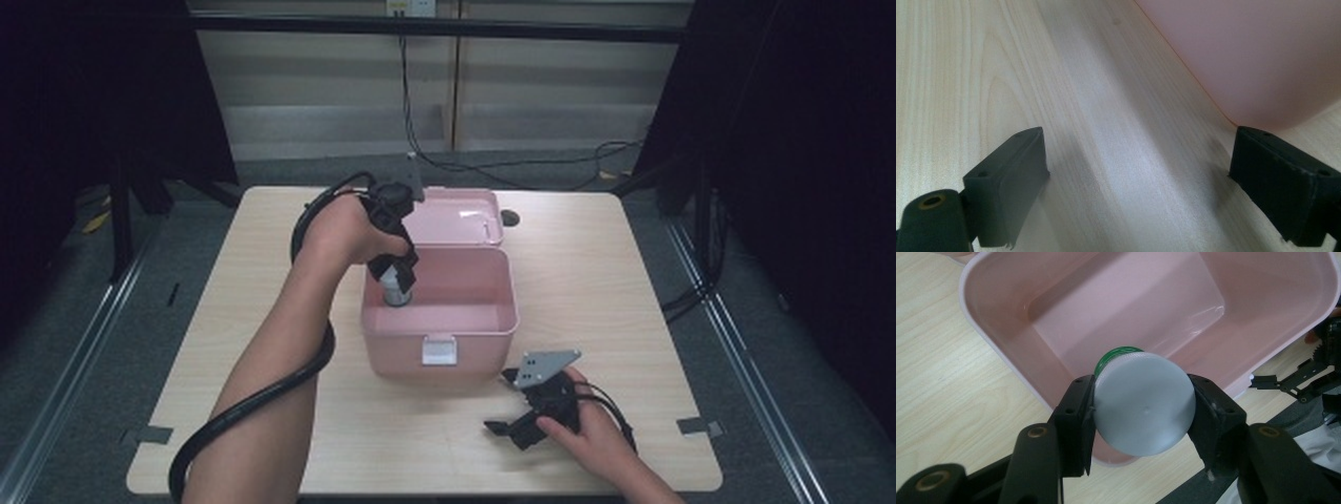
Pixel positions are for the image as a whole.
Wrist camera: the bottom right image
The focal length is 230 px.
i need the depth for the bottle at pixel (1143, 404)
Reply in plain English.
The camera is 8.9 cm from the bottle at pixel (1143, 404).
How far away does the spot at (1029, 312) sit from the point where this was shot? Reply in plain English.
Depth: 24.5 cm.
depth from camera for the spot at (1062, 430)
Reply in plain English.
It's about 7.4 cm away.
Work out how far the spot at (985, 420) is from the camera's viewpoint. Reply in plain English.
It's roughly 26.2 cm from the lens.
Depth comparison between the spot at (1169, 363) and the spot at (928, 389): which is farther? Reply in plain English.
The spot at (928, 389) is farther.
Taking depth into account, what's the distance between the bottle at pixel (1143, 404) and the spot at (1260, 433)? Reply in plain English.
4.0 cm
